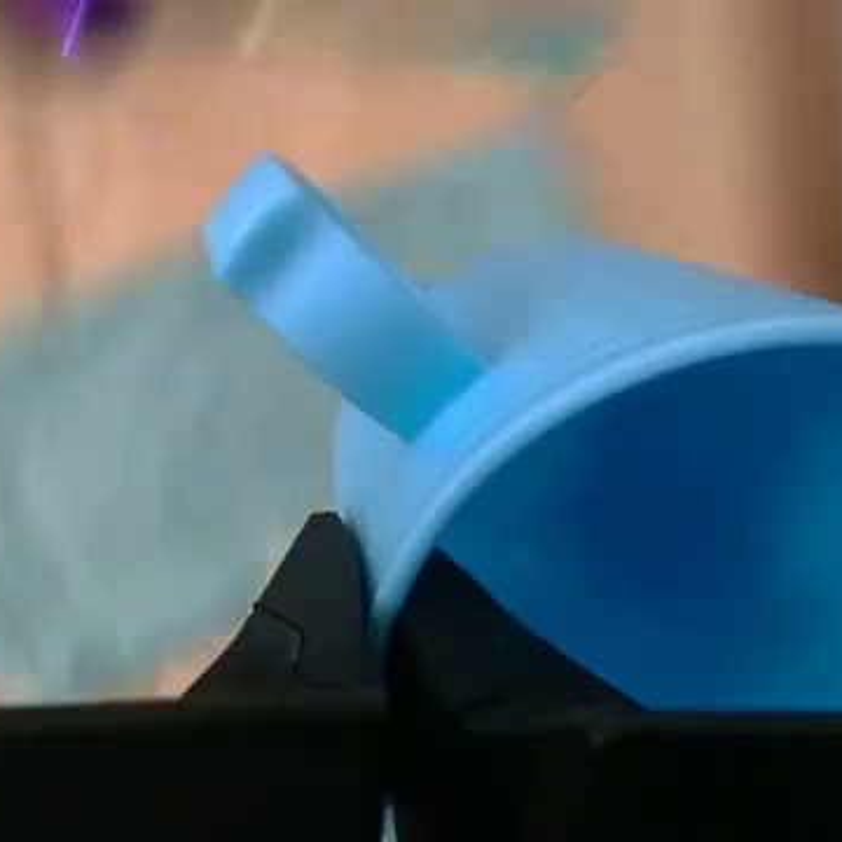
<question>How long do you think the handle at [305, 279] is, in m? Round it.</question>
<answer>Approx. 0.03m</answer>
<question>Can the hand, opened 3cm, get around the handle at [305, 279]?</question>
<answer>Yes</answer>
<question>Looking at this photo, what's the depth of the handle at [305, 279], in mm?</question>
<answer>Approx. 82mm</answer>
